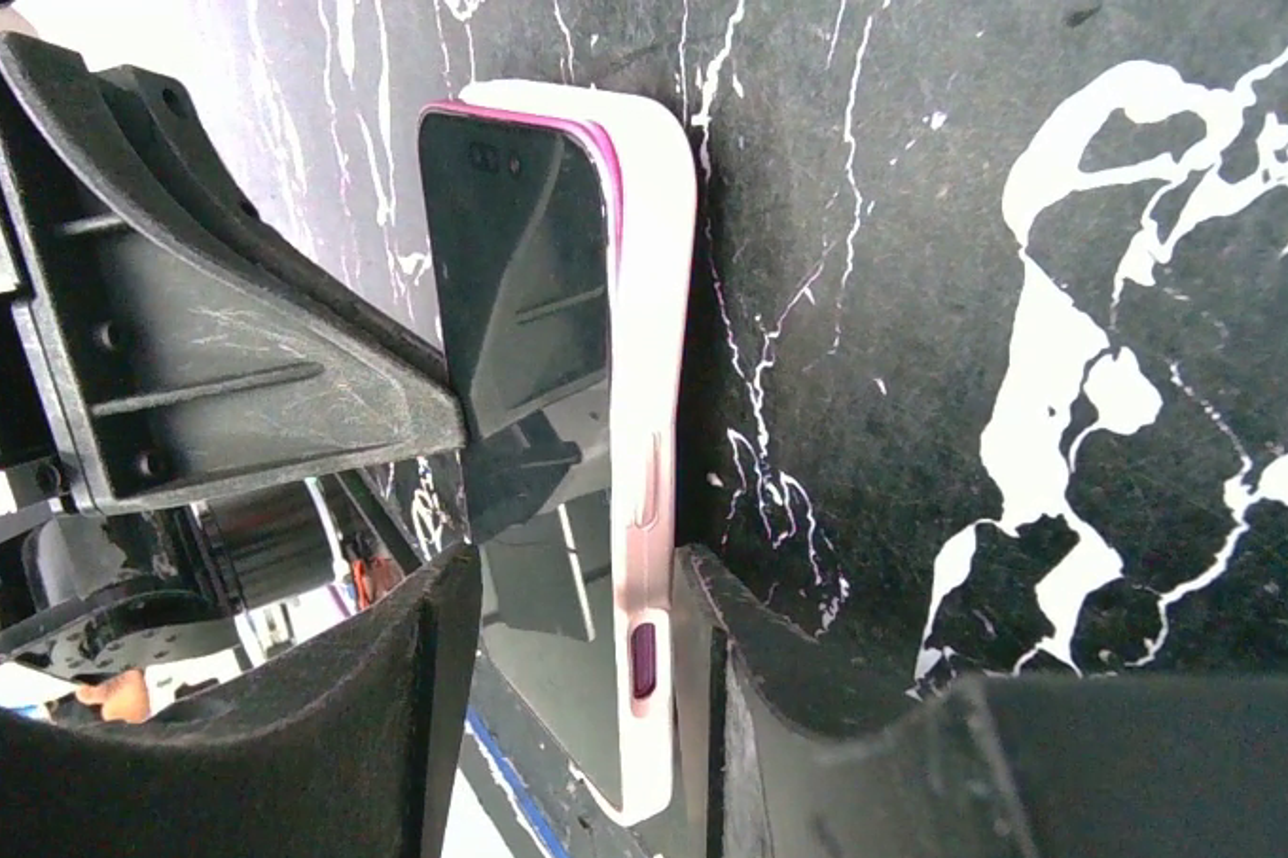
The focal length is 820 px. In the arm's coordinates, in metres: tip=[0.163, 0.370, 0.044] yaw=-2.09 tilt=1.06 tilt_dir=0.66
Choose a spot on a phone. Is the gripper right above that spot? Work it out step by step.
Phone: pixel (559, 171)
Where the gripper would land: (587, 553)
Error right in the picture ≈ -0.009 m
Error up in the picture ≈ 0.065 m
Picture right, in the arm's axes = (cos(yaw), sin(yaw)) = (cos(-2.09), sin(-2.09)) = (-0.496, -0.868)
Picture up, in the arm's axes = (-sin(yaw), cos(yaw)) = (0.868, -0.496)
Move = error right · picture right + error up · picture up = -0.009 · (-0.496, -0.868) + 0.065 · (0.868, -0.496) = (0.061, -0.024) m
Target = tip + move = (0.163, 0.370) + (0.061, -0.024) = (0.224, 0.346) m
Distance to move = √(0.061² + (-0.024)²) = 0.066 m
Lined up (within 0.02 m)? 0.066 ≥ 0.02, so no
